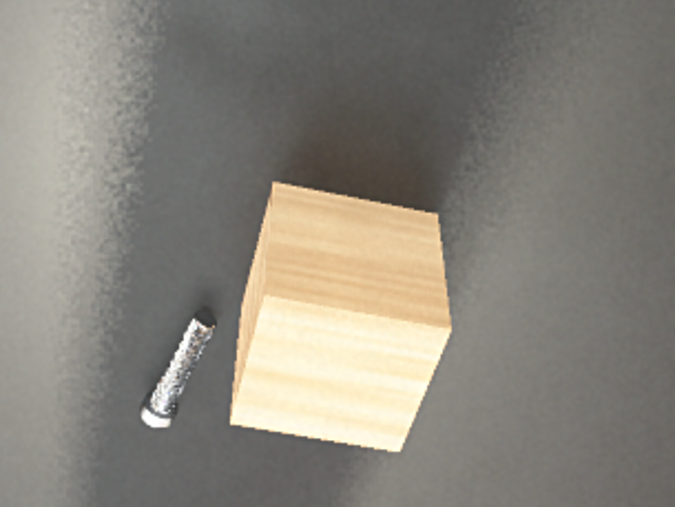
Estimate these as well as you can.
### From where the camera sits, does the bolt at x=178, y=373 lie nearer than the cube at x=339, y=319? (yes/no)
No

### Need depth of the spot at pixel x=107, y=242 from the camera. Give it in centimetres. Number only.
25.0

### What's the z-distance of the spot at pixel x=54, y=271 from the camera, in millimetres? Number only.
255

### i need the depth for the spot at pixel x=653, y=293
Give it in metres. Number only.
0.259

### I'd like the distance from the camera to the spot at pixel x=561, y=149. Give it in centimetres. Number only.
23.4

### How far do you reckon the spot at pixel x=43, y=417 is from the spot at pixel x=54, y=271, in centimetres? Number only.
5.2

